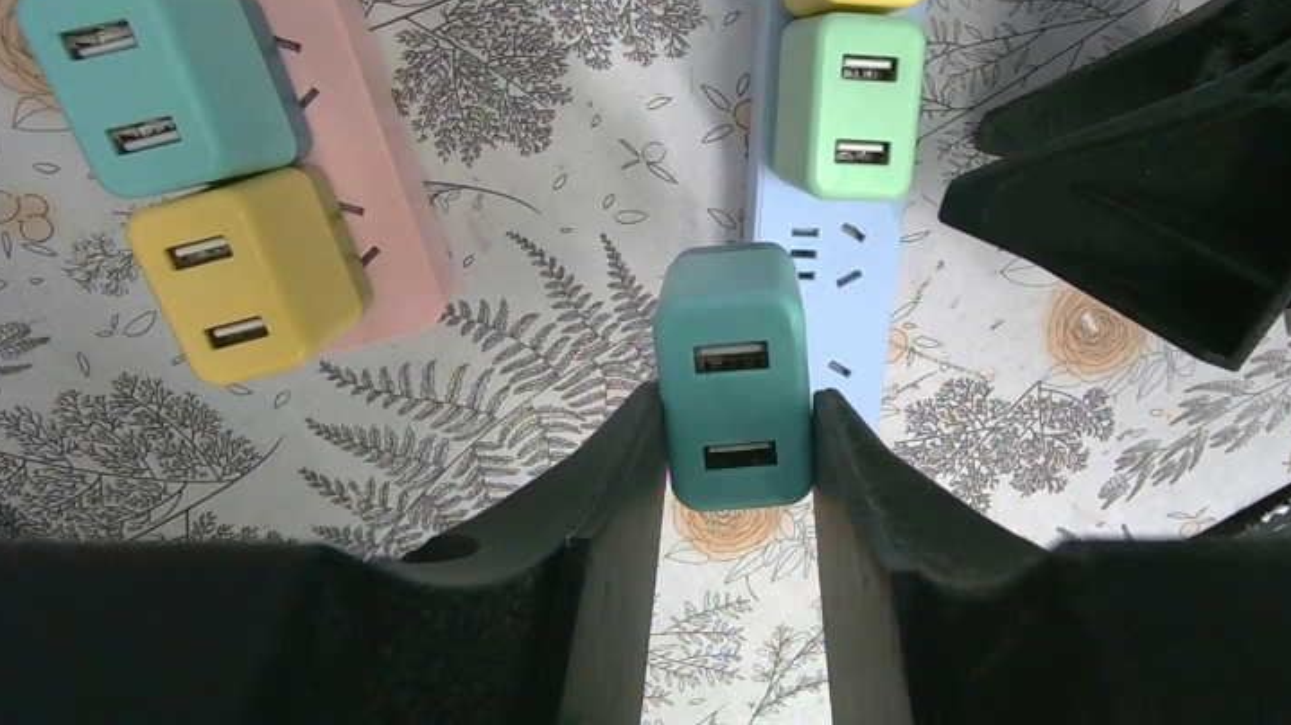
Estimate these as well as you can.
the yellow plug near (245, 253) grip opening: 4.4 cm
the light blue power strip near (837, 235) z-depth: 22.3 cm
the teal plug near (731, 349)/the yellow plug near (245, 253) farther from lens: the yellow plug
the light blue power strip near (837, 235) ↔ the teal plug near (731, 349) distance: 10.2 cm
